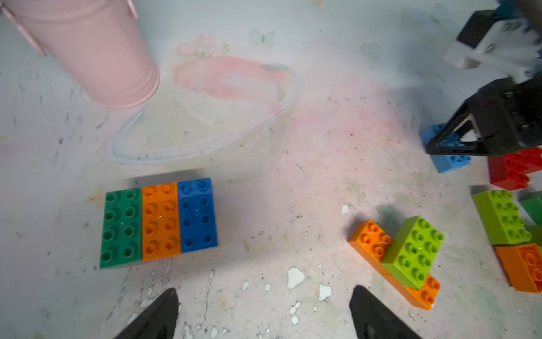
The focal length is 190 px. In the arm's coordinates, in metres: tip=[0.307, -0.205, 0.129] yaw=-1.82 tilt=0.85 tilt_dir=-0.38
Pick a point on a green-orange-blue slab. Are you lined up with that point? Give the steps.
Green-orange-blue slab: pixel (159, 223)
Where the gripper would land if it went straight down: (249, 274)
Error right in the image ≈ -0.085 m
Error up in the image ≈ 0.043 m
Image right, in the arm's axes = (cos(yaw), sin(yaw)) = (cos(-1.82), sin(-1.82)) = (-0.247, -0.969)
Image up, in the arm's axes = (-sin(yaw), cos(yaw)) = (0.969, -0.247)
Move = error right · image right + error up · image up = -0.085 · (-0.247, -0.969) + 0.043 · (0.969, -0.247) = (0.063, 0.072) m
Target = tip + move = (0.307, -0.205) + (0.063, 0.072) = (0.370, -0.133) m
Distance to move = √(0.063² + 0.072²) = 0.096 m
Lined up (within 0.02 m)? 0.096 ≥ 0.02, so no
